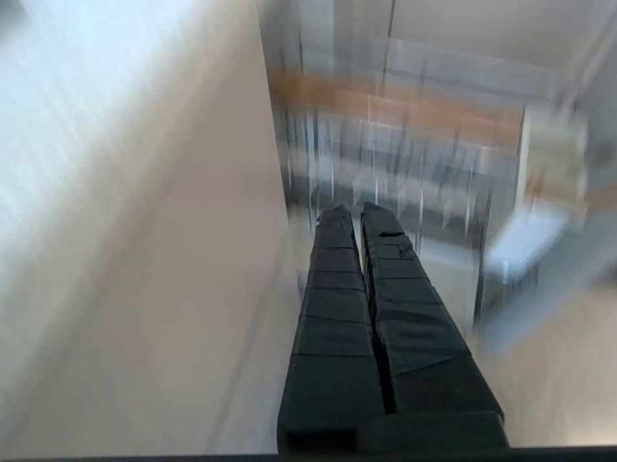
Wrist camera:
1. Camera-to-point x=22, y=85 range?
17.8 centimeters
2. How far back is point x=540, y=421 relative to point x=182, y=153, as seen by the camera?
57.3 centimeters
3. Which is further into the scene, point x=5, y=88 or point x=481, y=195?
point x=481, y=195
4. i need the depth for point x=276, y=356
69.6 centimeters
